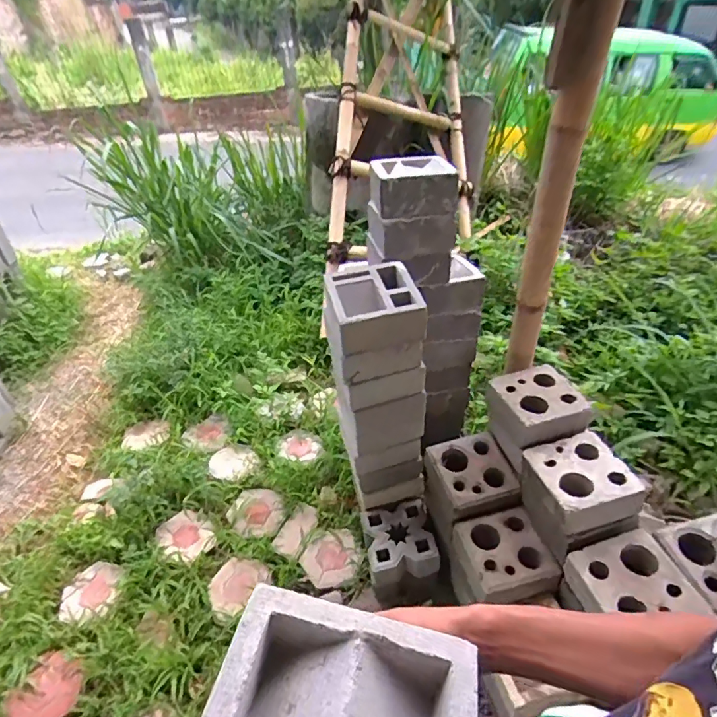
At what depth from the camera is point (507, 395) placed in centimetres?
130.7

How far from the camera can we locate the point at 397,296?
109.7 centimetres

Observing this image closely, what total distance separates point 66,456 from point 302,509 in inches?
40.16

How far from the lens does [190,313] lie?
7.052 ft

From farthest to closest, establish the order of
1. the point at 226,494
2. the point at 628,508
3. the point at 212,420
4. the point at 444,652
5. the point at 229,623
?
1. the point at 212,420
2. the point at 226,494
3. the point at 229,623
4. the point at 628,508
5. the point at 444,652

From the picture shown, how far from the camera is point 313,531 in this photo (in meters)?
1.664

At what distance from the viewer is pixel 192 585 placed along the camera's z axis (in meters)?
1.499

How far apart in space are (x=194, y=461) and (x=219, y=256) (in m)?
1.246

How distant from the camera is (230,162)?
258.1cm

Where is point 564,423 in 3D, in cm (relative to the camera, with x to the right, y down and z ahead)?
(53.7, 17.0, 125.5)

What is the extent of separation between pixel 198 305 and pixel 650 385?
1977 millimetres

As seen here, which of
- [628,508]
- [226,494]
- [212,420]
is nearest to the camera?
[628,508]

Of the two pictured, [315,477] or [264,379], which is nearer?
[315,477]

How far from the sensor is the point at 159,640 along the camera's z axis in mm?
1379

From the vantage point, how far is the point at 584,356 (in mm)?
2137

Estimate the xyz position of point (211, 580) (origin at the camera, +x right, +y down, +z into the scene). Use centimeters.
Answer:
(-46.5, 70.1, 152.1)

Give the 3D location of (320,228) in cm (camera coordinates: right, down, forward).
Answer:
(-20.1, -68.7, 254.3)

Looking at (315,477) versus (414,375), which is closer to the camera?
(414,375)

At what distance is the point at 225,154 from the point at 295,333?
1078 mm

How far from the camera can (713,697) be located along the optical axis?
0.782 feet

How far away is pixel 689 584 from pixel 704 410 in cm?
94.2

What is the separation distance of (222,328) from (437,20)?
166.6 centimetres

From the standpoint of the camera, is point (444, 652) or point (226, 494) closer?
point (444, 652)
